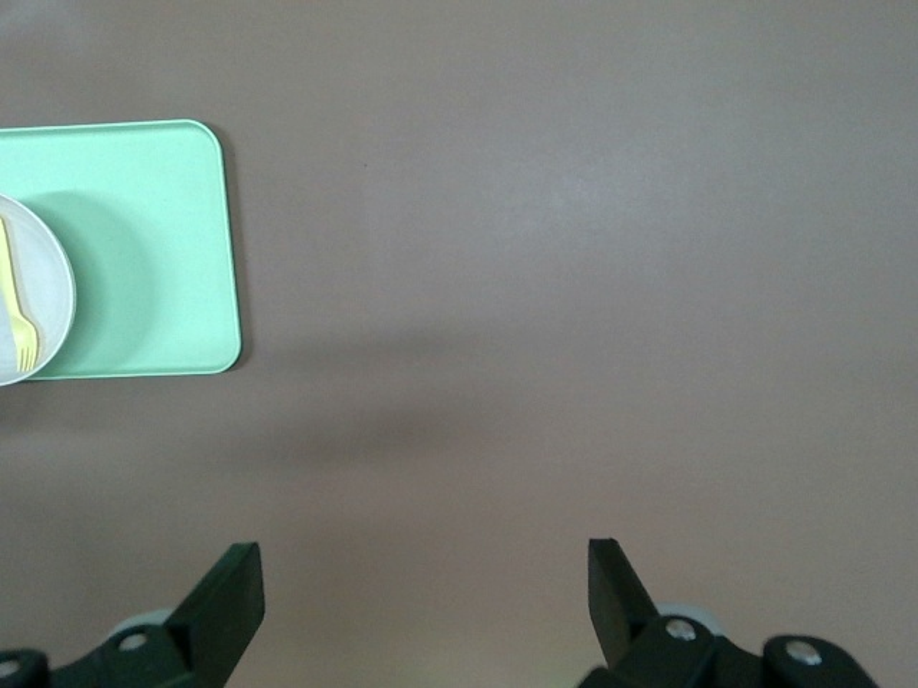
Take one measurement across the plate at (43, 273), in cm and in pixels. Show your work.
Real span ≈ 16.6 cm
Edges: (38, 217), (38, 371)
Apparent span = 371 − 217 = 154 px
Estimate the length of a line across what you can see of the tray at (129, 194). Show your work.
Real span ≈ 26.5 cm
Edges: (113, 125), (126, 374)
Apparent span = √((126 − 113)² + (374 − 125)²) = 249 px
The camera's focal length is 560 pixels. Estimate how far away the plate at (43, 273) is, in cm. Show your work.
Depth = focal length × real span / apparent span = 560 × 16.6 / 154 = 60.4 cm
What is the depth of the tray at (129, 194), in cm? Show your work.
Depth = focal length × real span / apparent span = 560 × 26.5 / 249 = 59.6 cm
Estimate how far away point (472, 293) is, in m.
0.59
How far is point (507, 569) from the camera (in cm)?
63.4
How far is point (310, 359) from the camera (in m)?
0.61
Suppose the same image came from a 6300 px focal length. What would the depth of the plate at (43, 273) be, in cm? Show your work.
Depth = focal length × real span / apparent span = 6300 × 16.6 / 154 = 679.1 cm
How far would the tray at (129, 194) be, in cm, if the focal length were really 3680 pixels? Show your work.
Depth = focal length × real span / apparent span = 3680 × 26.5 / 249 = 391.6 cm
